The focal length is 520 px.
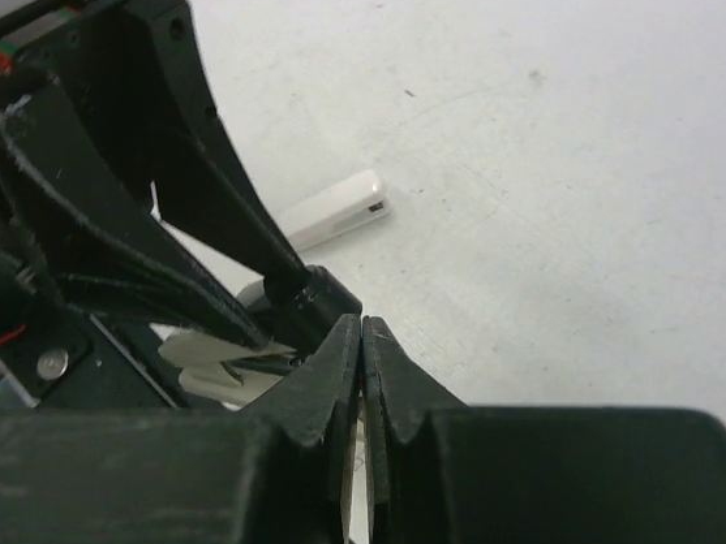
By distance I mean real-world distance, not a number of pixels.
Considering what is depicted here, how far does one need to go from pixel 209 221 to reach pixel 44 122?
0.277 ft

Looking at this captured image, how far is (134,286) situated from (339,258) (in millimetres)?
298

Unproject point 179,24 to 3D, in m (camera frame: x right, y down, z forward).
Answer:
(-0.061, -0.083, 0.168)

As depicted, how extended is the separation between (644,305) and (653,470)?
1.504 feet

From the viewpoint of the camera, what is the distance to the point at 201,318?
0.642ft

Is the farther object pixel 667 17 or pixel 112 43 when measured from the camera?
pixel 667 17

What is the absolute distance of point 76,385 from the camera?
476mm

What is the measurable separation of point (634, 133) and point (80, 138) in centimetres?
48.6

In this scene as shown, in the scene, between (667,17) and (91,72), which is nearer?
(91,72)

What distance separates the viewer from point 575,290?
17.46 inches

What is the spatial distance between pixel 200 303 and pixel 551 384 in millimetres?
329

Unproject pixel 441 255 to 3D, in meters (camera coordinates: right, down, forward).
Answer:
(0.072, -0.015, 0.469)

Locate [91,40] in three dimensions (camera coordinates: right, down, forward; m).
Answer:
(-0.084, -0.072, 0.157)

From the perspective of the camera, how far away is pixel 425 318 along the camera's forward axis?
45.4 centimetres

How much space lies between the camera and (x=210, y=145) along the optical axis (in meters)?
0.190

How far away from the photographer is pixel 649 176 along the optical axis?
0.465 meters

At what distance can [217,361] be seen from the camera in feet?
0.801

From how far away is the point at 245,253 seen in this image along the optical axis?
0.221 metres

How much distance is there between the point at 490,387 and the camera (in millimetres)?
429

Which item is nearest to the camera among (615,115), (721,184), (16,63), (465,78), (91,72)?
(16,63)

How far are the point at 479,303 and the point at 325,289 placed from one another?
0.279m

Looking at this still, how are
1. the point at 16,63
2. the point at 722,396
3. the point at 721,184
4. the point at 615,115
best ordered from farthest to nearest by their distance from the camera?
the point at 615,115
the point at 721,184
the point at 722,396
the point at 16,63

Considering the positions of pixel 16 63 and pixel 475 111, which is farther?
pixel 475 111
